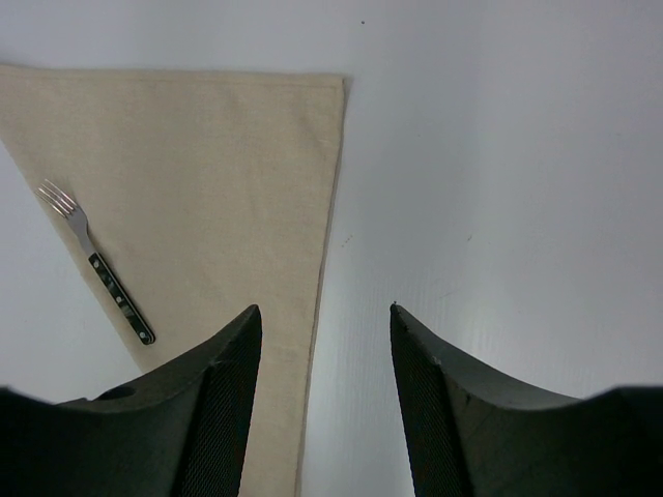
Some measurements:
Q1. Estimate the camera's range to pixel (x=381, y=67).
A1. About 369 millimeters

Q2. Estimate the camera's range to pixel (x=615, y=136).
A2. About 321 millimeters

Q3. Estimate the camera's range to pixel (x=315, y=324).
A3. About 383 millimeters

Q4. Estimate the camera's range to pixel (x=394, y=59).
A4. About 366 millimeters

